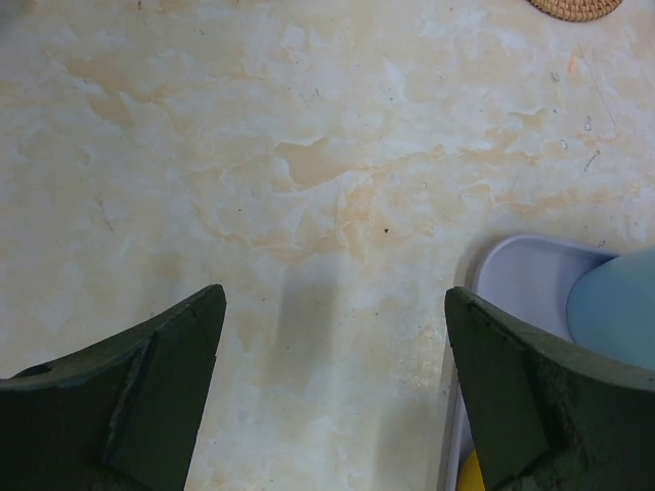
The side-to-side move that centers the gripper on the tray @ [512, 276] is 0.104 m to the right.
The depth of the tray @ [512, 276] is 0.235 m.
